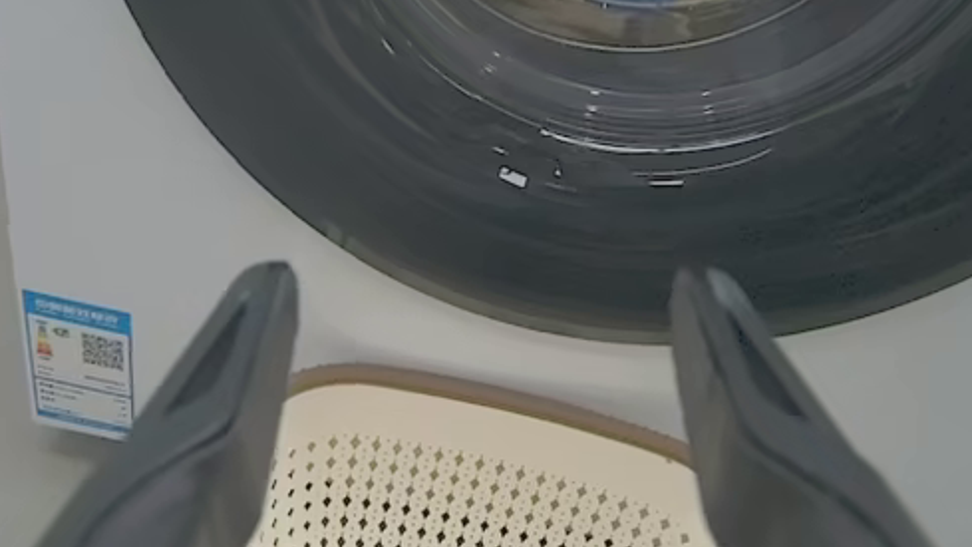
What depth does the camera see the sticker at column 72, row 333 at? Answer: 57.6 centimeters
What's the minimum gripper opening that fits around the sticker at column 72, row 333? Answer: 6.5 centimeters
